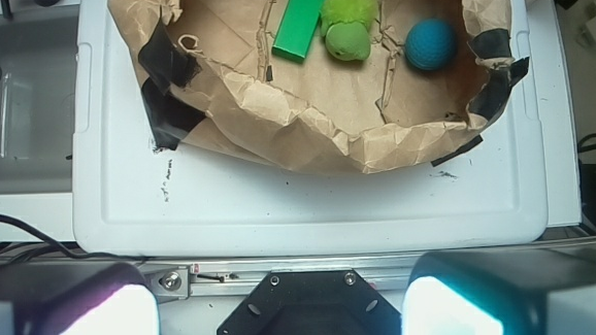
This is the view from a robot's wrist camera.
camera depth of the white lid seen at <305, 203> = 29 centimeters
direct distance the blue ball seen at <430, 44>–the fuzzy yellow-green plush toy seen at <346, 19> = 7 centimeters
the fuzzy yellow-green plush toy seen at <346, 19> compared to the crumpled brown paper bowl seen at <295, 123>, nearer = the crumpled brown paper bowl
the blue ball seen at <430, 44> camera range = 26 centimeters
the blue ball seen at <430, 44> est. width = 4 centimeters
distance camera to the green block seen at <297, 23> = 29 centimeters
